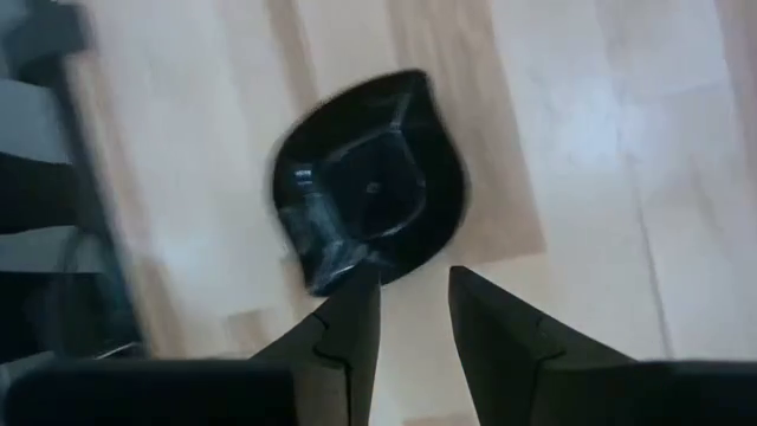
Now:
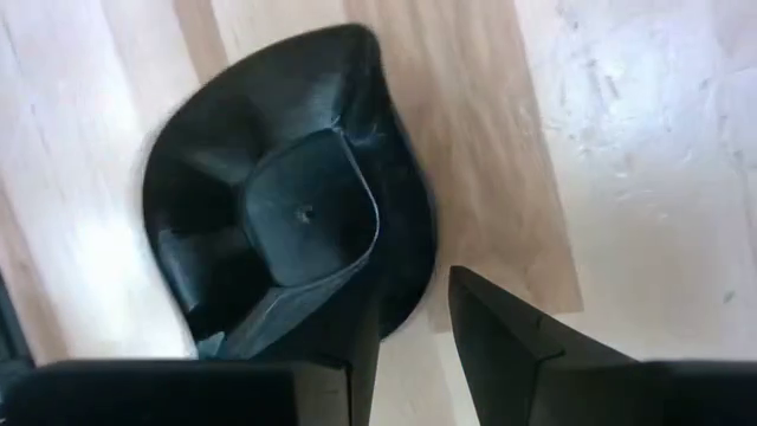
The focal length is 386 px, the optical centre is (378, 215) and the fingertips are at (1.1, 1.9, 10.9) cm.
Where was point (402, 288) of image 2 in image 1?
[427, 246]
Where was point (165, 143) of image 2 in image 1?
[286, 145]
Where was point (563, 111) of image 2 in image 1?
[532, 131]
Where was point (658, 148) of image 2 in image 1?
[586, 156]
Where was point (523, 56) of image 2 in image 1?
[508, 97]
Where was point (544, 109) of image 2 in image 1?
[521, 130]
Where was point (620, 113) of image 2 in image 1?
[564, 133]
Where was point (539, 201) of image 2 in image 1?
[518, 183]
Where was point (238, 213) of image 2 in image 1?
[327, 184]
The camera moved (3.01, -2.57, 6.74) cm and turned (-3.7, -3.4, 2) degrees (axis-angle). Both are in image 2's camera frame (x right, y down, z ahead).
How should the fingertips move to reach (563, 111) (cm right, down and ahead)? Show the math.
Match in image 1: (532, 131)
Lens distortion: small, but there's too little parallax to triangulate reliably
Depth by eye ≈ 11.0 cm
Right of the camera = (x - centre x) × depth / focal length = (563 - 378) × 11.0 / 386 = 5.3 cm
Down from the camera = (y - centre y) × depth / focal length = (111 - 215) × 11.0 / 386 = -3.0 cm
From the fingertips = (right, down, depth) - fingertips = (5.3, -3.0, 11.0) - (1.1, 1.9, 10.9) = (4.2, -4.9, 0.1) cm
Between the fingers? no
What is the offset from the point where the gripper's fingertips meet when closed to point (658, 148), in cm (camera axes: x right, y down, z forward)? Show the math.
Match in image 1: (586, 156)
Lens distortion: small
Without the rotation = (586, 156) rotated by (3.7, 3.4, -2) degrees = (617, 120)
Parallax in x = 617 - 658 = -41 px
Pixels from centre = 617 - 378 = 239 px
Depth = (focal length × move right - pixels from centre × move ahead) / parallax = (386 × 3.01 - 239 × 6.74) / (-41) = (1161.86 - 1610.86) / (-41) = -449 / (-41) = 11.0 cm
Right of the camera = (x - centre x) × depth / focal length = (658 - 378) × 11.0 / 386 = 8.0 cm
Down from the camera = (y - centre y) × depth / focal length = (148 - 215) × 11.0 / 386 = -1.9 cm
From the fingertips = (right, down, depth) - fingertips = (8.0, -1.9, 11.0) - (1.1, 1.9, 10.9) = (6.9, -3.8, 0.1) cm
Between the fingers? no
